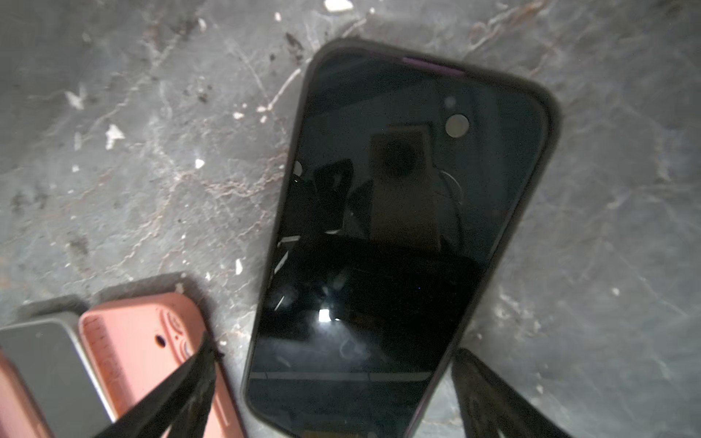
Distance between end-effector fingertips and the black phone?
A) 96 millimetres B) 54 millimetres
B) 54 millimetres
